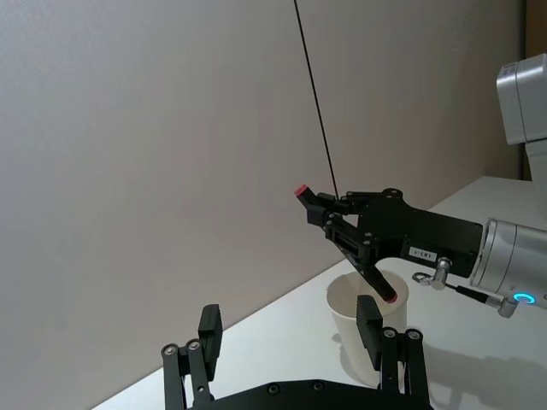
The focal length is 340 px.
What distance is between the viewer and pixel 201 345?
156mm

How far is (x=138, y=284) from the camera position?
0.47m

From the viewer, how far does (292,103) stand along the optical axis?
0.53 metres

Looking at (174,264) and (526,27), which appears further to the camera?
(526,27)

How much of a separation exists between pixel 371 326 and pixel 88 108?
0.40m

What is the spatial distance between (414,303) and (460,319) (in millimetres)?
62

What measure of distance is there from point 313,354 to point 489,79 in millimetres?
684

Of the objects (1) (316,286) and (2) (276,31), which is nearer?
(2) (276,31)

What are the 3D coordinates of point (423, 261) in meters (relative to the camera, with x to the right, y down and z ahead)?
(0.121, 0.050, 0.273)

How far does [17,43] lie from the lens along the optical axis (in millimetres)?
354

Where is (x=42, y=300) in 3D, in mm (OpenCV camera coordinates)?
(-286, 123, 410)

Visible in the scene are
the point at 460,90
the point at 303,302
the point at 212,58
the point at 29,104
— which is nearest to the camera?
the point at 29,104

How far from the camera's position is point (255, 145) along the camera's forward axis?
1.689 ft

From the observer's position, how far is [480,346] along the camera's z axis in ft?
1.30

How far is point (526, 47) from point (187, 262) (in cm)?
84.1

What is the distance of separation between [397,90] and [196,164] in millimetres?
399

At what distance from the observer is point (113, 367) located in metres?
0.47

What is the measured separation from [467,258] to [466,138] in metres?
0.59

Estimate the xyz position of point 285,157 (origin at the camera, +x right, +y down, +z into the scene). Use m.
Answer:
(0.018, -0.068, 0.544)

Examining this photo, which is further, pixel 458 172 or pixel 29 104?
pixel 458 172

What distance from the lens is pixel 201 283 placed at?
514 millimetres

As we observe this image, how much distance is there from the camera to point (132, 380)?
1.589ft

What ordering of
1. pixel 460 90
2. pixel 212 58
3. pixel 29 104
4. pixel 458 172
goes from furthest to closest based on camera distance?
pixel 458 172
pixel 460 90
pixel 212 58
pixel 29 104
